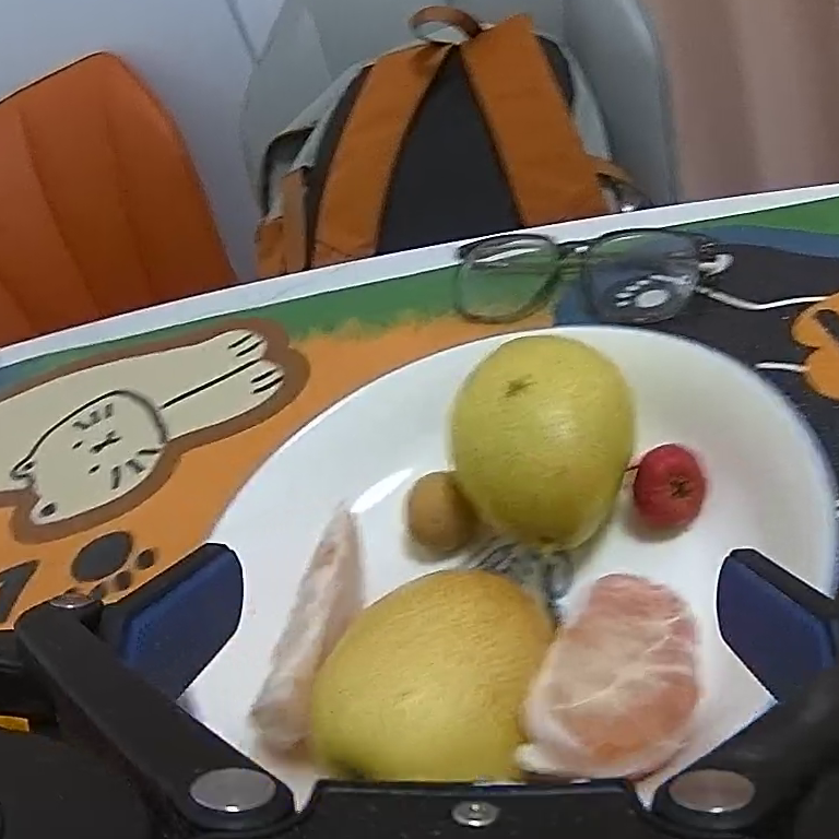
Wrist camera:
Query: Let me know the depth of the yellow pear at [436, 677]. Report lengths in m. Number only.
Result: 0.172
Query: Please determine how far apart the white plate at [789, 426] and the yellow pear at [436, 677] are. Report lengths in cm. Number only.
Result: 13.3
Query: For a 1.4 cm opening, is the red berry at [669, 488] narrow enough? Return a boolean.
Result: False
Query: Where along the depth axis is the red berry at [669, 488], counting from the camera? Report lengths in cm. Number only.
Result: 25.0
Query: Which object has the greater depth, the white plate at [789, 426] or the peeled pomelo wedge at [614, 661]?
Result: white plate
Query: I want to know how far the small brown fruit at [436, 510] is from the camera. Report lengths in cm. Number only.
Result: 27.3
